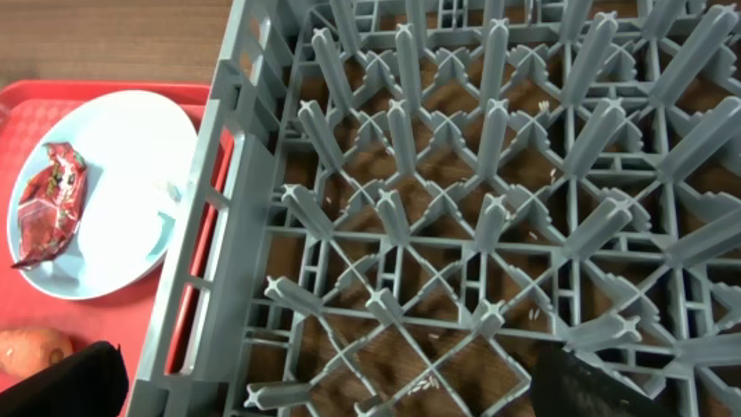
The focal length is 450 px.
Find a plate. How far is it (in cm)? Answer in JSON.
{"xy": [129, 130], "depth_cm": 40.2}
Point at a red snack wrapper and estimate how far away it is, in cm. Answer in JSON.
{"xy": [49, 204], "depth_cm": 37.5}
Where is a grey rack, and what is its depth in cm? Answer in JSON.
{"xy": [683, 320], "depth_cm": 24.1}
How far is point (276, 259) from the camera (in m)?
0.32
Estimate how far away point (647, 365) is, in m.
0.24
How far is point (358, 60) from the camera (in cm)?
36.2
